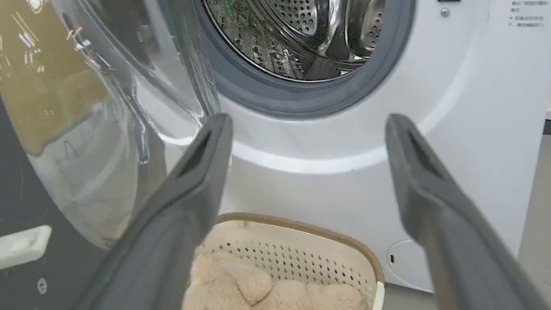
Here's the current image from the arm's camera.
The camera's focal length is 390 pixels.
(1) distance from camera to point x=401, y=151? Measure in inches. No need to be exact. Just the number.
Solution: 4
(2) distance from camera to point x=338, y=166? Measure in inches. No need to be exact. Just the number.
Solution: 21
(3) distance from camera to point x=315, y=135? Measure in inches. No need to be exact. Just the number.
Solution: 21
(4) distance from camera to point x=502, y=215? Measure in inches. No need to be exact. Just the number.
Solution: 18
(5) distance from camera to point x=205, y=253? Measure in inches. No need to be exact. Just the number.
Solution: 24
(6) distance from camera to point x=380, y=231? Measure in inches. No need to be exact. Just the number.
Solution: 22
